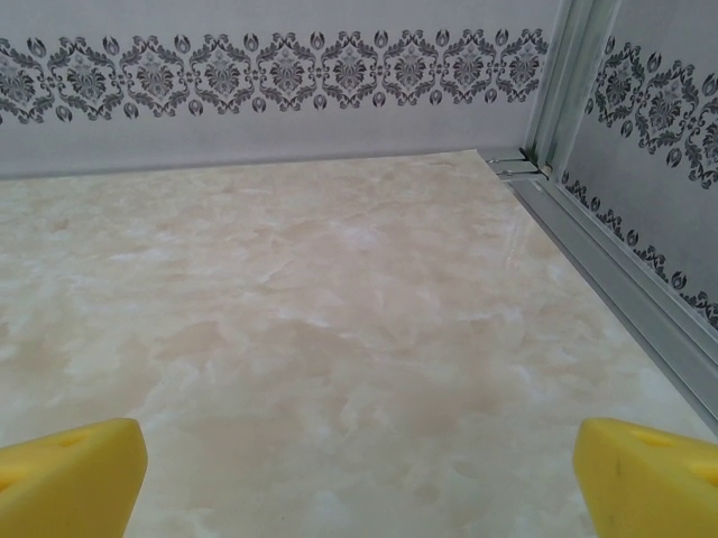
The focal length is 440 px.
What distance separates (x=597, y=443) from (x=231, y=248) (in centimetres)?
26.0

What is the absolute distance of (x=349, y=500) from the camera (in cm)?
18.0

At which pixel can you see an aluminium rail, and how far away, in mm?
(611,275), 339 mm

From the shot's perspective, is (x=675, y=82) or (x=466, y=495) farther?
(x=675, y=82)

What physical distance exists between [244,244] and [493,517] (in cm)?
22.1

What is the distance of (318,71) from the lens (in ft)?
1.32

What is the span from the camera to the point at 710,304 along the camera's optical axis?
0.33 metres

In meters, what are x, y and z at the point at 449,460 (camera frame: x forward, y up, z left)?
(0.195, -0.083, -0.040)

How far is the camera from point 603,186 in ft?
1.45

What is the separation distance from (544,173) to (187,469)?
43.0 centimetres

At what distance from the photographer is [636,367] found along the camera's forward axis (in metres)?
0.24

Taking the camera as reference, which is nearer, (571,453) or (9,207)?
(571,453)

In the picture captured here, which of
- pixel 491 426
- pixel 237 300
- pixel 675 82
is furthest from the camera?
pixel 675 82

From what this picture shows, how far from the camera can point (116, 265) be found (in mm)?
285

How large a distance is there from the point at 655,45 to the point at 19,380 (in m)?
0.52

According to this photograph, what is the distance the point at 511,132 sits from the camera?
463mm

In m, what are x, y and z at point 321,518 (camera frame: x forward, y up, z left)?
(0.174, -0.097, 0.015)

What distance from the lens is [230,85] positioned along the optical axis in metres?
0.40
